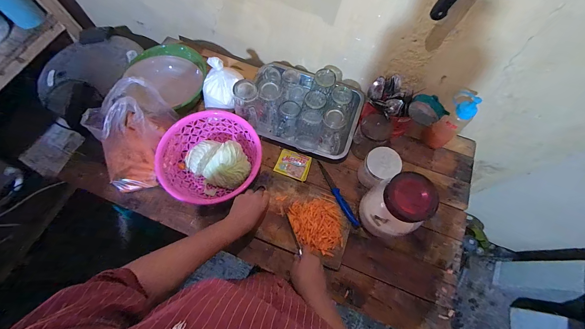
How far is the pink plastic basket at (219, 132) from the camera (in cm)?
70.0
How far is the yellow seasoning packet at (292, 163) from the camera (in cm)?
74.0
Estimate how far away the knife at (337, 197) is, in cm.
70.0
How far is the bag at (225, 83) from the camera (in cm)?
70.0
